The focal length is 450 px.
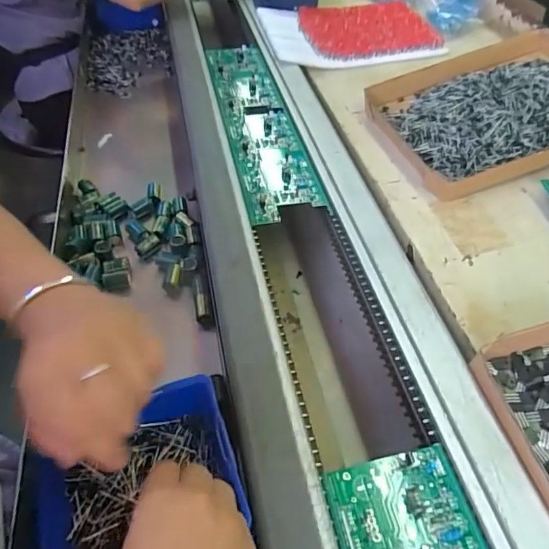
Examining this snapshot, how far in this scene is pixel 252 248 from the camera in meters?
0.48

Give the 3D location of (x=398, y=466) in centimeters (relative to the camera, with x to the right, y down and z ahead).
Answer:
(9.2, 14.0, 34.4)

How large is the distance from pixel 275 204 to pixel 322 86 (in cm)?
34.1

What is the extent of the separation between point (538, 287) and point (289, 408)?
28.9 cm

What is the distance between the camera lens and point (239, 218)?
491mm

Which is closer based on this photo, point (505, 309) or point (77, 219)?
point (505, 309)

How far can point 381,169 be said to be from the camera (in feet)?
1.90

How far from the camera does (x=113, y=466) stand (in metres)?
0.26

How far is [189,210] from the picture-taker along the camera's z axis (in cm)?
55.9

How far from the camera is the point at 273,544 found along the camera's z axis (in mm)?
311

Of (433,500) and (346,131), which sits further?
(346,131)

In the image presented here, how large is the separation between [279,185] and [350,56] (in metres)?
0.38

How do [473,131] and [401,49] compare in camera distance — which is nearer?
[473,131]

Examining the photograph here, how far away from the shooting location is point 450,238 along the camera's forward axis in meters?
0.50

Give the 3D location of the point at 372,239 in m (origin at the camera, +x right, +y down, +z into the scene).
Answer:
(0.107, -0.039, 0.485)

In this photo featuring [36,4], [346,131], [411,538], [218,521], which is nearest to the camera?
[218,521]

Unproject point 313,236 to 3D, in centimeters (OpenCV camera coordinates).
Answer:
(5.4, -5.3, 60.2)

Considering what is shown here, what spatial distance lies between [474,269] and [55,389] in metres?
0.40

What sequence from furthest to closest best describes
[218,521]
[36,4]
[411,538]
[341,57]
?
[36,4] → [341,57] → [411,538] → [218,521]

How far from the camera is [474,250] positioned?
0.49m

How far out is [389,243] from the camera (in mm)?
482

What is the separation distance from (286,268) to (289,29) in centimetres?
53.1

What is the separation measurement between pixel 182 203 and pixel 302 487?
1.212 feet
